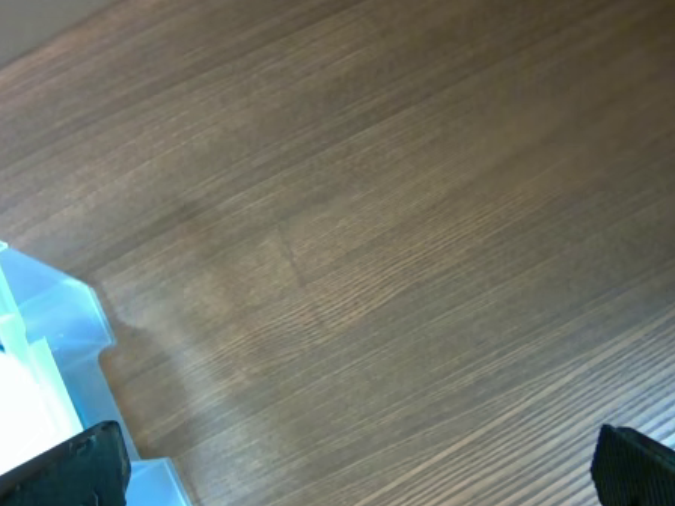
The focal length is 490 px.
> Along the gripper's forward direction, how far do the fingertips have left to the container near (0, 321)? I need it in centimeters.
Roughly 16.1 cm.
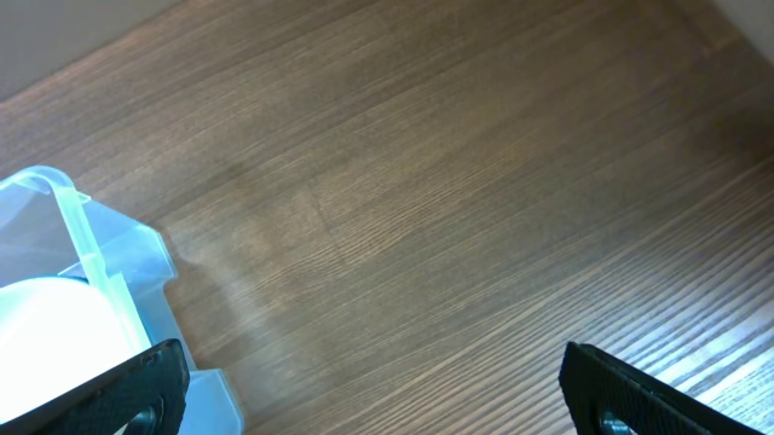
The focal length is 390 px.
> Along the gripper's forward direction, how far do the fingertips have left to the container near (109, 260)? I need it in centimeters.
Roughly 18.2 cm.
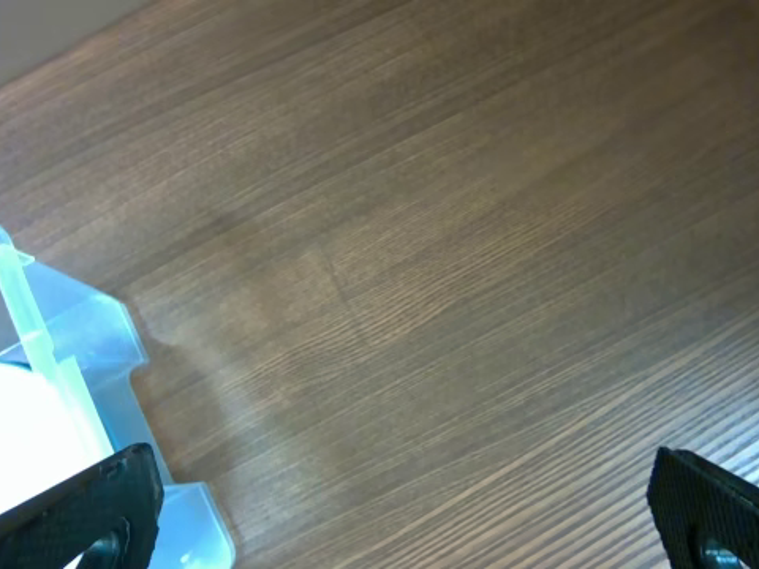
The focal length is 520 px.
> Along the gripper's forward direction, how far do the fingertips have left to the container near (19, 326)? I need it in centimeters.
Roughly 16.5 cm.
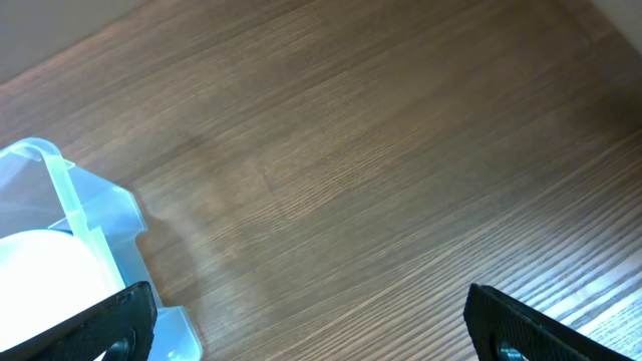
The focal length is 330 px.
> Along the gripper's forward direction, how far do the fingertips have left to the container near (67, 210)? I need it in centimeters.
Roughly 16.4 cm.
